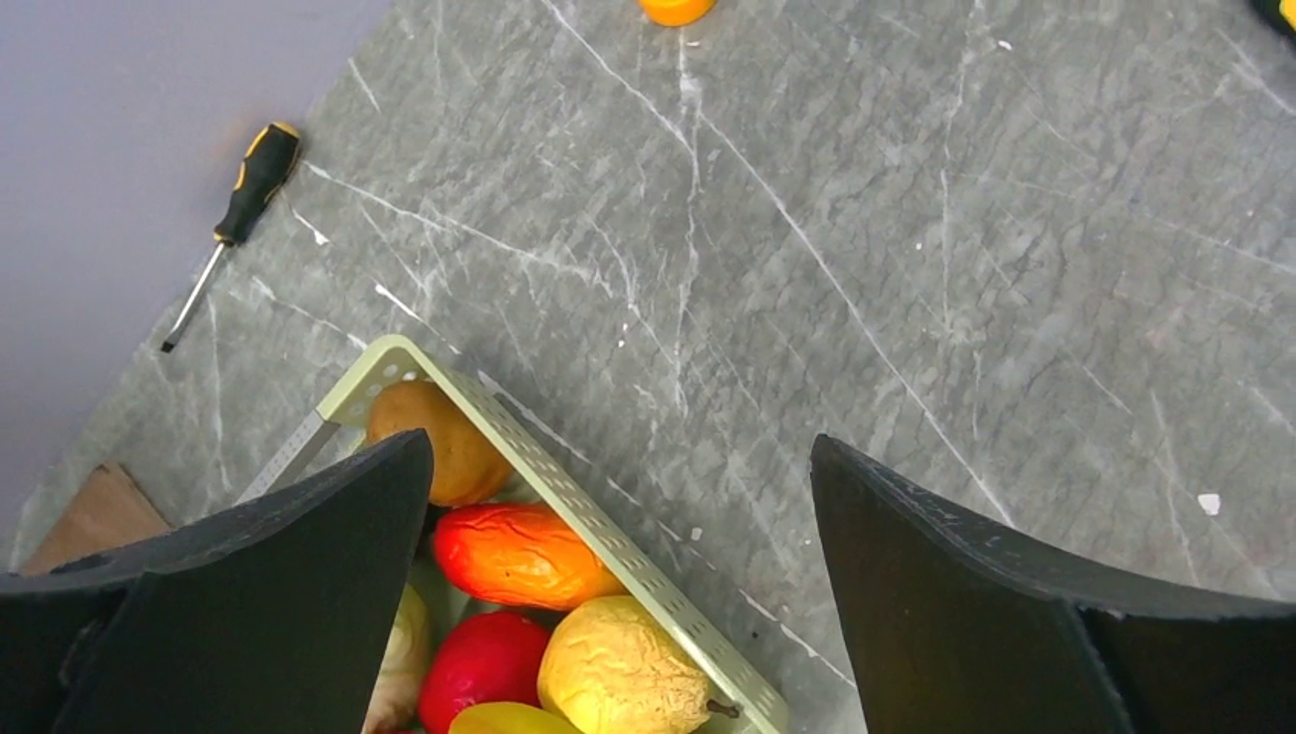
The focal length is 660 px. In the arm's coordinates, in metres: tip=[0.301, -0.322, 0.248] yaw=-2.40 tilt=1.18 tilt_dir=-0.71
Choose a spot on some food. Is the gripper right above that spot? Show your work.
Food: pixel (512, 554)
Where the gripper would land: (746, 514)
Gap right in the image ≈ -0.116 m
Gap up in the image ≈ -0.023 m
Image right, in the arm's axes = (cos(yaw), sin(yaw)) = (cos(-2.40), sin(-2.40)) = (-0.737, -0.675)
Image up, in the arm's axes = (-sin(yaw), cos(yaw)) = (0.675, -0.737)
Move = gap right × image right + gap up × image up = -0.116 × (-0.737, -0.675) + (-0.023) × (0.675, -0.737) = (0.070, 0.095) m
New position = tip + move = (0.301, -0.322) + (0.070, 0.095) = (0.371, -0.227) m
Length of the move = √(0.070² + 0.095²) = 0.118 m
Lined up (within 0.02 m)? 0.118 ≥ 0.02, so no
